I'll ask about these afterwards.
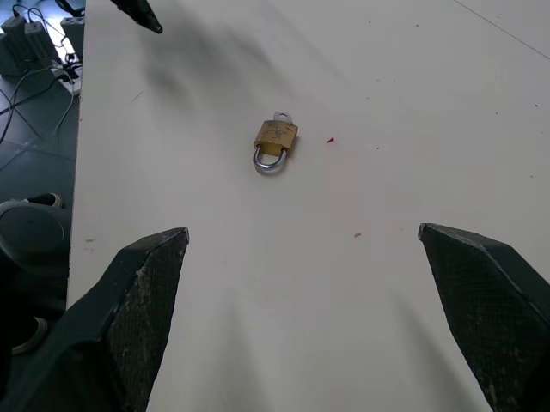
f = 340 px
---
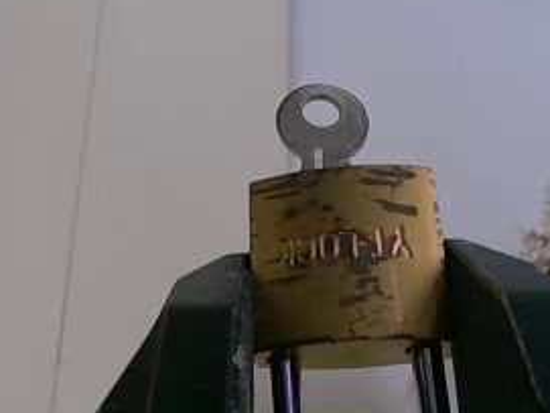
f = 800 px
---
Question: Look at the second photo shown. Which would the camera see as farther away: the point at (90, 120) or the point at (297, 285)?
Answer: point at (90, 120)

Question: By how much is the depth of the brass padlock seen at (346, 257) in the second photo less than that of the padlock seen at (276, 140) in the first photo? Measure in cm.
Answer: 11.8

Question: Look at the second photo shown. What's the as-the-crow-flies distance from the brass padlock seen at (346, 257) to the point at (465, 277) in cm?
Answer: 1.4

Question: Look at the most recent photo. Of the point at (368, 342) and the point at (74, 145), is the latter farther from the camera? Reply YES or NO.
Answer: YES

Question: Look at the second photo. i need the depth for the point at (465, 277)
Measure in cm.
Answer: 9.2

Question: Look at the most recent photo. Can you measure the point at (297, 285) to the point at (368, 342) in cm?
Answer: 1.1

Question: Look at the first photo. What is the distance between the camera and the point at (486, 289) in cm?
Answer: 7.2

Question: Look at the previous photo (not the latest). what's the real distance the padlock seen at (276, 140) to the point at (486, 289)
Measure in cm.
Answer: 15.8

